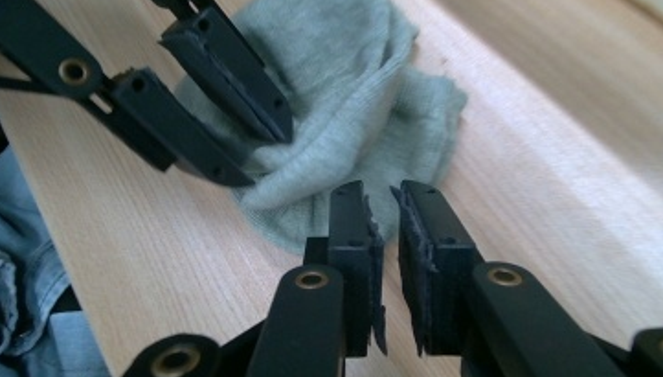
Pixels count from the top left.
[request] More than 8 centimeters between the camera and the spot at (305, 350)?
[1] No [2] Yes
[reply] 1
